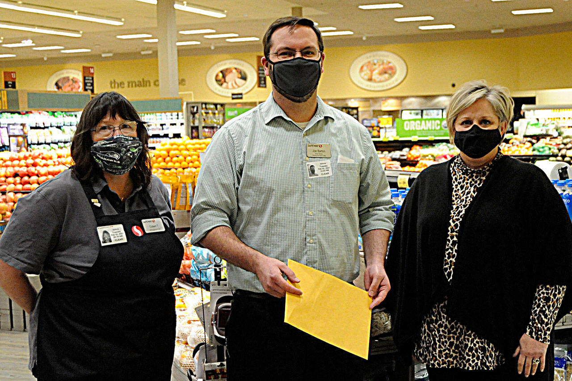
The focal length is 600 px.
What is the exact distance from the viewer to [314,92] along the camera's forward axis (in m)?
2.05

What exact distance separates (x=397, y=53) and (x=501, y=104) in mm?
17330

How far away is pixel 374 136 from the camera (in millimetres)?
15516

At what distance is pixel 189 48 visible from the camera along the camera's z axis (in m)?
21.2

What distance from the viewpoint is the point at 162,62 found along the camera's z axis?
13203 millimetres

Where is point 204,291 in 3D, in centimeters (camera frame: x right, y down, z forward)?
(-52, 64, 378)

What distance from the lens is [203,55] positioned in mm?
21250

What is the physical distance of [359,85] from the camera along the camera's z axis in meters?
19.5

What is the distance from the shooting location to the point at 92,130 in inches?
85.7

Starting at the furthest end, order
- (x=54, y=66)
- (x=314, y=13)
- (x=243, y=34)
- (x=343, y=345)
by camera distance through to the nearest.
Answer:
(x=54, y=66)
(x=243, y=34)
(x=314, y=13)
(x=343, y=345)

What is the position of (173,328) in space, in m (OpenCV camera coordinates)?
(-0.44, 0.54, 2.33)

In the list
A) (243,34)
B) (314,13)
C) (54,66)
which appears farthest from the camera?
(54,66)

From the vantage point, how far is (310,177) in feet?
6.61

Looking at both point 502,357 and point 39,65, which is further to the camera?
point 39,65

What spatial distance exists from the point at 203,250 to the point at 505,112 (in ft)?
6.23

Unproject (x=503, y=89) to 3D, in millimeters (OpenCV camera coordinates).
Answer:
(817, -381, 2250)

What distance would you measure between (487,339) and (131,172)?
1.45 metres

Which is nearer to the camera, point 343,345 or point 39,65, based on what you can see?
point 343,345

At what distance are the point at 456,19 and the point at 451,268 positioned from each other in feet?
48.0

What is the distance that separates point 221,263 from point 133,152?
43.0 inches

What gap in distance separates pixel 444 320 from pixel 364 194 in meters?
0.55

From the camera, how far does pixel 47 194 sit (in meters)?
2.04

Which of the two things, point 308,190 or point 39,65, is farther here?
point 39,65
